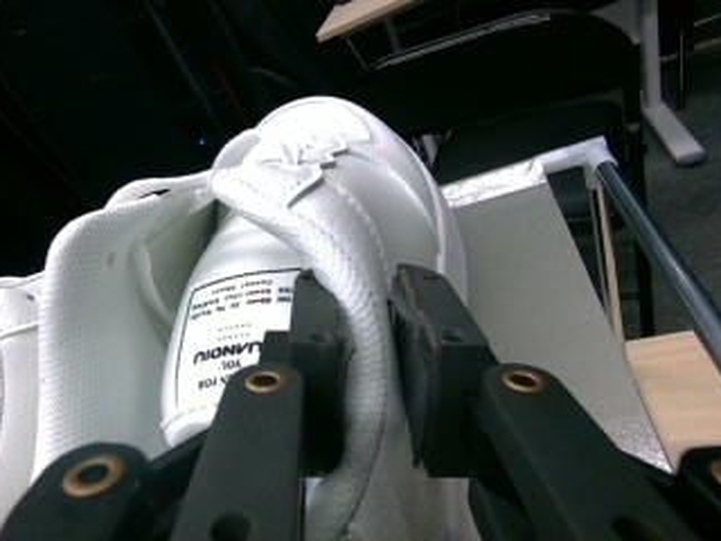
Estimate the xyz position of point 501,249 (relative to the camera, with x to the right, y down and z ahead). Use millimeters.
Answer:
(67, -10, 241)

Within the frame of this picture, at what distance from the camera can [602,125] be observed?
40.38 inches

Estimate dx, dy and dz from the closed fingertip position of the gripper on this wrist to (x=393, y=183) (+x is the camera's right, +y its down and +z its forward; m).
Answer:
(0.011, -0.037, 0.059)

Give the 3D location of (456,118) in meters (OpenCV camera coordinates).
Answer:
(0.161, -0.259, 0.845)

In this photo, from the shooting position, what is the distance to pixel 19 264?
4.603 ft

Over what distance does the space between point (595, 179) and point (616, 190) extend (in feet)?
0.12

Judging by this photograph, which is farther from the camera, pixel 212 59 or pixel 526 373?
pixel 212 59

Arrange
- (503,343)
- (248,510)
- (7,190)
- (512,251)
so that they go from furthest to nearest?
(7,190)
(512,251)
(503,343)
(248,510)

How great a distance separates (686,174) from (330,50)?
129.2 centimetres

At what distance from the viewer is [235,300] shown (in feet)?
0.36

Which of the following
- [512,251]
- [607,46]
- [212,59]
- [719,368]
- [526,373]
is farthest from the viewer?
[212,59]

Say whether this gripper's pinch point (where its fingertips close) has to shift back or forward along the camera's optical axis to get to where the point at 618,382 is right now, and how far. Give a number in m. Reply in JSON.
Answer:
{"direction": "forward", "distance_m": 0.055}

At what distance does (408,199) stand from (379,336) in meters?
0.09

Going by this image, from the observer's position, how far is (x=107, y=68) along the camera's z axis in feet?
4.66

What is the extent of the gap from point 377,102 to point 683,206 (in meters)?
1.05

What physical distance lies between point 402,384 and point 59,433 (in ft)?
0.21

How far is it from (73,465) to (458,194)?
256 mm

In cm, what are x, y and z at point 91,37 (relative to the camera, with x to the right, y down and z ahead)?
(-79.0, -68.5, 137.2)

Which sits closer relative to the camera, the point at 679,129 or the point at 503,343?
the point at 503,343

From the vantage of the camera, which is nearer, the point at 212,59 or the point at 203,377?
the point at 203,377

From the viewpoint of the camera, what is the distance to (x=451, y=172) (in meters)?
1.12

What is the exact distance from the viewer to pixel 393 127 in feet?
2.90

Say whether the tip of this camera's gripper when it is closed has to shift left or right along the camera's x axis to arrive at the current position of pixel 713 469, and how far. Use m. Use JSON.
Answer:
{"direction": "right", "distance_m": 0.041}

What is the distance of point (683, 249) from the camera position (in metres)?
1.30

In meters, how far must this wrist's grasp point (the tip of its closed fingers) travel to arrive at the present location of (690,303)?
0.13

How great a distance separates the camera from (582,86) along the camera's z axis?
76.0cm

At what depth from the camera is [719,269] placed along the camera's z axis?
122.1 cm
